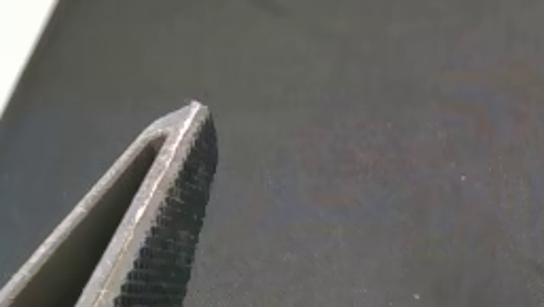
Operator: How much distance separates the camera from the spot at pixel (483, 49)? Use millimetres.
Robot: 405
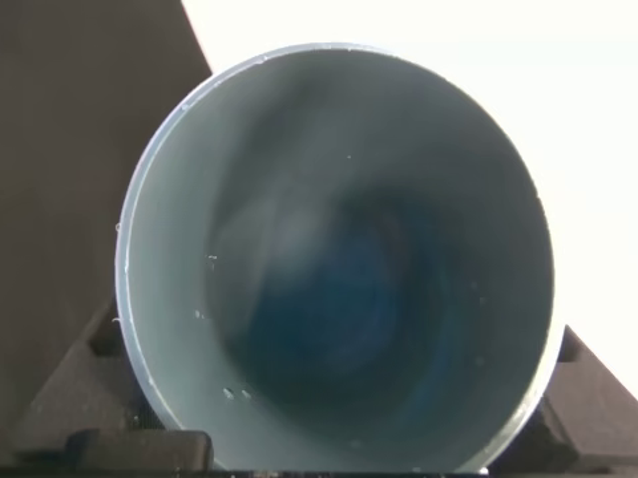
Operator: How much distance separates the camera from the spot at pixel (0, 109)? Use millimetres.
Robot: 233
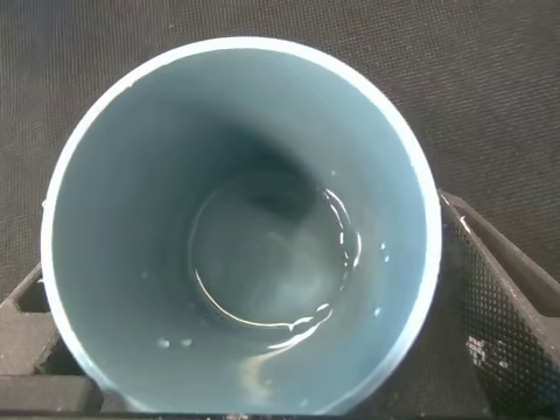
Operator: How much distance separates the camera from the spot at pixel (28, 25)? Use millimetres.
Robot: 189
